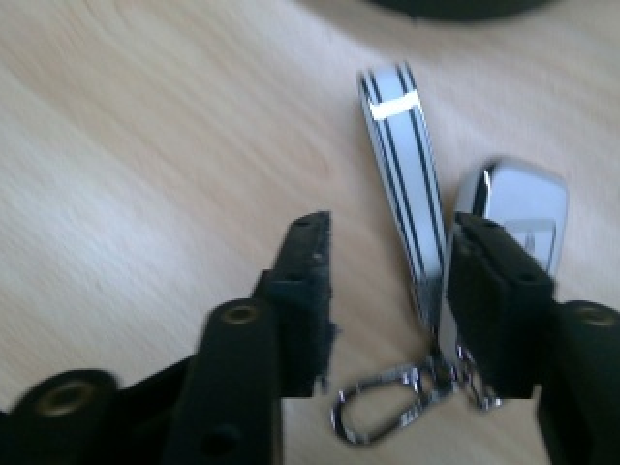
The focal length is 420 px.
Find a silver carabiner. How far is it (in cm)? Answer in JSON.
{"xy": [405, 374], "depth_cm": 14.7}
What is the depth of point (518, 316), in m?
0.074
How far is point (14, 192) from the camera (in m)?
0.150
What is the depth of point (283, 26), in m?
0.158
